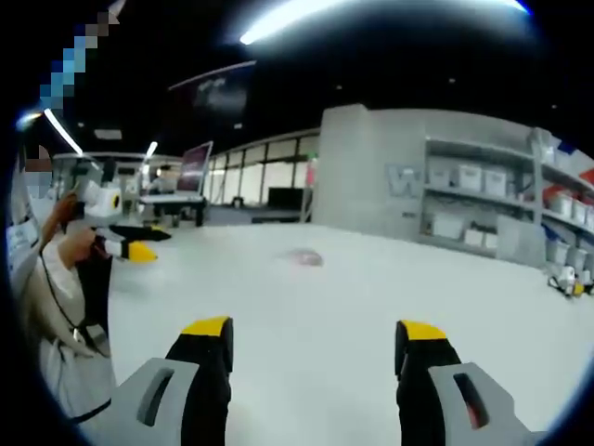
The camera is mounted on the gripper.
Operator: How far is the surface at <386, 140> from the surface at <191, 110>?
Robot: 105.8 inches or so.
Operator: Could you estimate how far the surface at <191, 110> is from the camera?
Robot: Roughly 26.8 inches from the viewpoint.
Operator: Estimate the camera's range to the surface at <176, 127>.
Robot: That's 27.9 inches.
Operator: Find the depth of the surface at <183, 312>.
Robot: It's about 7.9 inches away.
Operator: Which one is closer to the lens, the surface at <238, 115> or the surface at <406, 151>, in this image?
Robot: The surface at <238, 115>, it seems.
